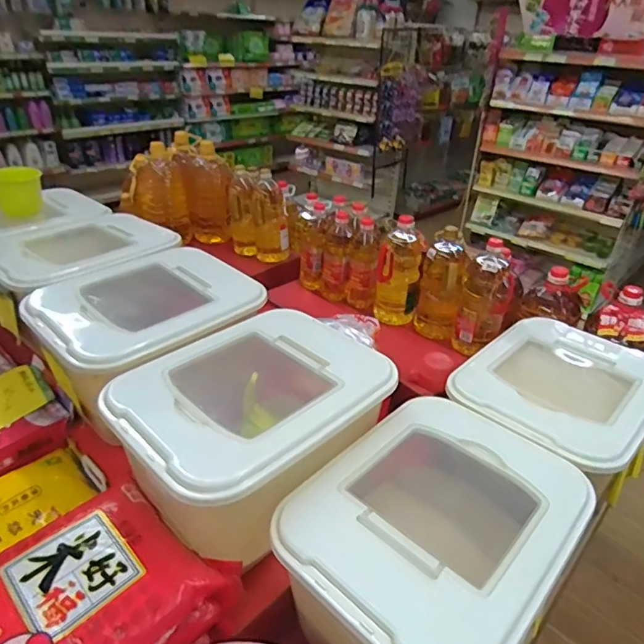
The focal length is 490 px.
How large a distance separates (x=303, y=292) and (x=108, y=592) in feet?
3.23

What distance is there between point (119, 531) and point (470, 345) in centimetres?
88.7

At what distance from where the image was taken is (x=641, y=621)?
156.1 cm

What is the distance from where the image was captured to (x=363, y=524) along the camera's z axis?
0.70 meters

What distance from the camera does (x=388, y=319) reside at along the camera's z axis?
4.472ft

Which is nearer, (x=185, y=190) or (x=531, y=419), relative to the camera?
(x=531, y=419)

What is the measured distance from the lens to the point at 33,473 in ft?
3.33

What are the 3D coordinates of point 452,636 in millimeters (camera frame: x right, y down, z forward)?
(152, 366, 574)

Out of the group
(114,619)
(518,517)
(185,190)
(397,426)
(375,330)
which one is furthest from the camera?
(185,190)

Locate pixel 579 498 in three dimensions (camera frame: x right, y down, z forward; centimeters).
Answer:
(38.8, 26.5, 74.3)

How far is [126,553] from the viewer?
709 millimetres

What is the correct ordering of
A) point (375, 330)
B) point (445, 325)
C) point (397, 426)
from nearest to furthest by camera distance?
point (397, 426) → point (375, 330) → point (445, 325)

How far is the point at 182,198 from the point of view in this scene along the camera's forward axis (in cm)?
165.0

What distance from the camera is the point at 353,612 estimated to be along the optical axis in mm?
608

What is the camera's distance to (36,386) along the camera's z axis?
1145 millimetres

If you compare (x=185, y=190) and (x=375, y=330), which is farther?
(x=185, y=190)

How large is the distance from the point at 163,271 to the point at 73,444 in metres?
0.43

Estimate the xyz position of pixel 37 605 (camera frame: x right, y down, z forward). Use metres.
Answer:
(-0.370, 0.369, 0.642)

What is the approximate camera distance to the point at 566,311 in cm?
134.3

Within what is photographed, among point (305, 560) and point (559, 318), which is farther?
point (559, 318)

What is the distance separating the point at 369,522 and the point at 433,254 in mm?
706

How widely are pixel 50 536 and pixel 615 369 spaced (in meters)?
1.10

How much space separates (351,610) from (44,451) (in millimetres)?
800
